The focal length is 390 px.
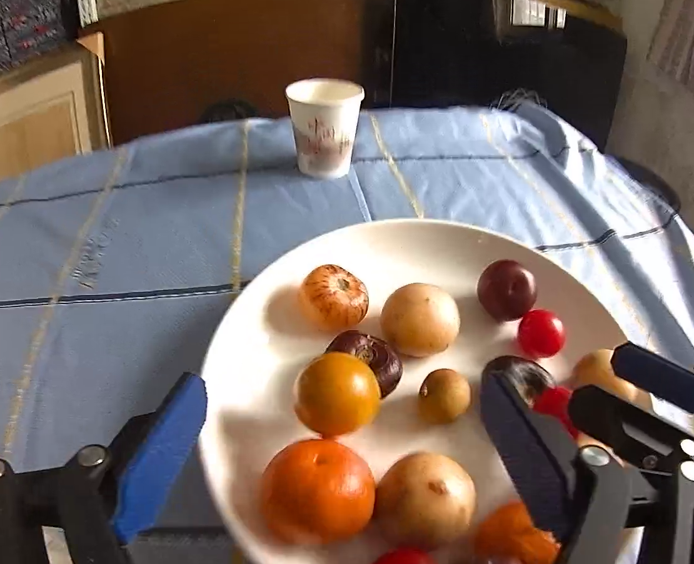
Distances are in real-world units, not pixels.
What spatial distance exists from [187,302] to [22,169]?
44.10 inches

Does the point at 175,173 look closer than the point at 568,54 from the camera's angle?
Yes

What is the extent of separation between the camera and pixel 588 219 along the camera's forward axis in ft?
1.115

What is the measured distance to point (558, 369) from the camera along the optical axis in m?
0.218

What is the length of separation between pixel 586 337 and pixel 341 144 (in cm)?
26.5

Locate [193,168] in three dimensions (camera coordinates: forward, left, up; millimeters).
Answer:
(376, 164, 121)

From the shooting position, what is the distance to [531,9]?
2.927ft

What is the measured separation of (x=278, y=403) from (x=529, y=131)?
491 mm

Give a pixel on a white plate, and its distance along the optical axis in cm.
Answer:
(411, 234), 26.3 cm

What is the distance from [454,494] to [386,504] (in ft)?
0.091

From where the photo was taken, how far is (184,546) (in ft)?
0.467

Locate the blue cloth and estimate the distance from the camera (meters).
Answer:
(67, 271), 0.263 meters

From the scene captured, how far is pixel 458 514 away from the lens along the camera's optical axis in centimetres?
13.0

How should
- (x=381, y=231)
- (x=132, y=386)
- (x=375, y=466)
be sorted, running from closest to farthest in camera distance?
1. (x=375, y=466)
2. (x=132, y=386)
3. (x=381, y=231)

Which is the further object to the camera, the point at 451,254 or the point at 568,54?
the point at 568,54

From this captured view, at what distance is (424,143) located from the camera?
431 millimetres

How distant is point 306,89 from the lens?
34.2 cm

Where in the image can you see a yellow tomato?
(337, 396)

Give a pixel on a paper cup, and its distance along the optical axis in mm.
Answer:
[325,127], 324 mm

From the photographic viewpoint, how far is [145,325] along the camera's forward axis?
0.768 feet

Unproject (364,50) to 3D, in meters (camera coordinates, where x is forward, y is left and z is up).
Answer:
(1.004, -0.053, 0.692)
